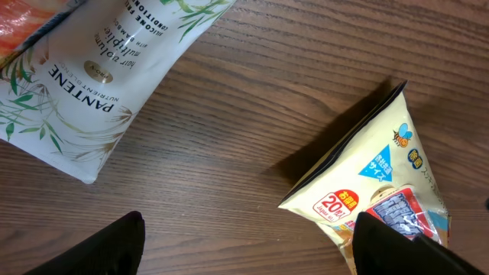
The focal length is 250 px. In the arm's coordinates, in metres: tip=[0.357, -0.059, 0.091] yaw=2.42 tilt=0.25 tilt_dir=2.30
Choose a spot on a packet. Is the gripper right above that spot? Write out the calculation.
Packet: pixel (80, 81)
Spot straight below the gripper: (210, 120)
Gap right in the image ≈ -0.062 m
Gap up in the image ≈ 0.044 m
Image right, in the arm's axes = (cos(yaw), sin(yaw)) = (cos(2.42), sin(2.42)) = (-0.751, 0.661)
Image up, in the arm's axes = (-sin(yaw), cos(yaw)) = (-0.661, -0.751)
Move = gap right × image right + gap up × image up = -0.062 × (-0.751, 0.661) + 0.044 × (-0.661, -0.751) = (0.017, -0.074) m
Target = tip + move = (0.357, -0.059) + (0.017, -0.074) = (0.374, -0.133) m
Distance to move = √(0.017² + (-0.074)²) = 0.076 m
Lined up (within 0.02 m)? 0.076 ≥ 0.02, so no
